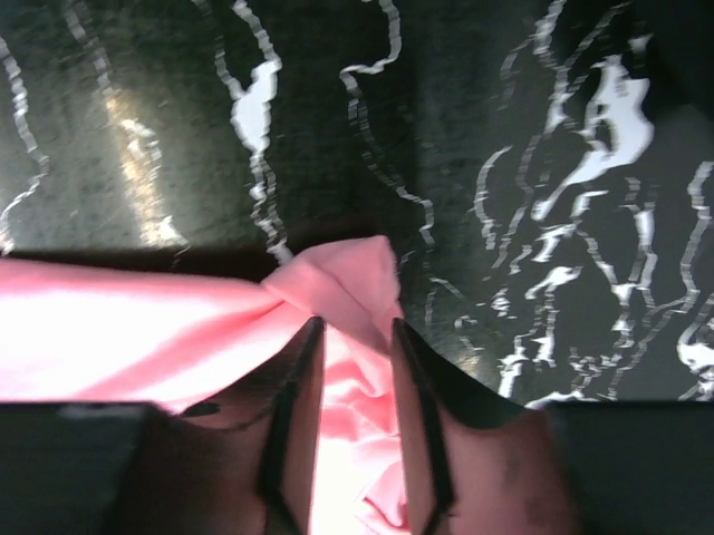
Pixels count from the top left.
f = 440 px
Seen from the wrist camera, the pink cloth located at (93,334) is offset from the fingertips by 9.6 centimetres to the left.
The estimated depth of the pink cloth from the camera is 15.8 centimetres.
